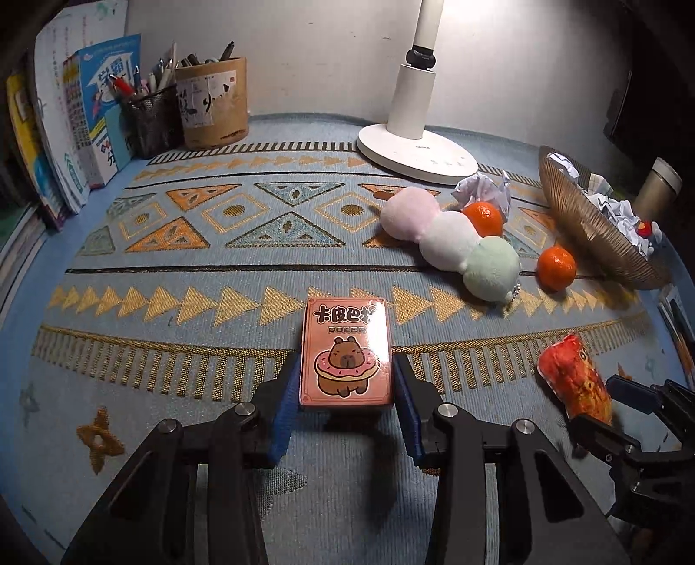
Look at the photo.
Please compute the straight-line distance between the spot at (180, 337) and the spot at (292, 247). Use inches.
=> about 3.8 in
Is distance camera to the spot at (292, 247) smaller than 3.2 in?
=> no
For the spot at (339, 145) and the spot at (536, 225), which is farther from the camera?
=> the spot at (339, 145)
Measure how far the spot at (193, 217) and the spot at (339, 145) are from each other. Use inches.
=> about 7.7 in
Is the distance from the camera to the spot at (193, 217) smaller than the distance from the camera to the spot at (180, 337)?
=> no
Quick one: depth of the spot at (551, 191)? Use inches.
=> about 8.7 in
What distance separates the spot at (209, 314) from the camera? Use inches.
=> about 5.6 in
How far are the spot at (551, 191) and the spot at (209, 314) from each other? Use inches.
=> about 13.8 in
